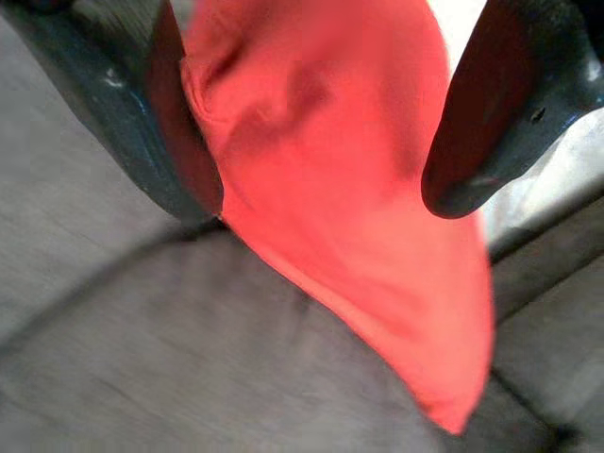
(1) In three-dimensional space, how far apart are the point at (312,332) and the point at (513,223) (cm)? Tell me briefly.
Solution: Straight line: 104.6 centimetres.
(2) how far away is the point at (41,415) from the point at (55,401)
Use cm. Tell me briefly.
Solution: Around 0.7 centimetres.
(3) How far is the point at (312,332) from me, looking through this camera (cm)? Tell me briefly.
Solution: About 17.6 centimetres from the camera.
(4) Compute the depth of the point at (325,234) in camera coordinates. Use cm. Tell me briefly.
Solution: It's 12.8 centimetres away.
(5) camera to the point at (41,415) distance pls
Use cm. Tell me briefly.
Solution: Around 16.0 centimetres.
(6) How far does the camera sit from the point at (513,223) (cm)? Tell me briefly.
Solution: Around 104.2 centimetres.
